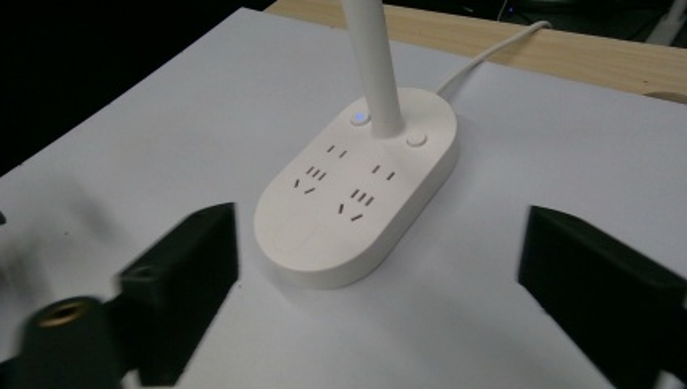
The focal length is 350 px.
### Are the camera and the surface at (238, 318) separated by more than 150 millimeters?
yes

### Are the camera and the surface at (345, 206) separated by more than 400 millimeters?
no

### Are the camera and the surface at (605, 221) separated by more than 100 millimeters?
yes

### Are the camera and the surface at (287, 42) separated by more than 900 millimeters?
no

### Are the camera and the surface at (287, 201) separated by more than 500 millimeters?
no

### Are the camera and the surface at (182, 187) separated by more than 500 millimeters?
no

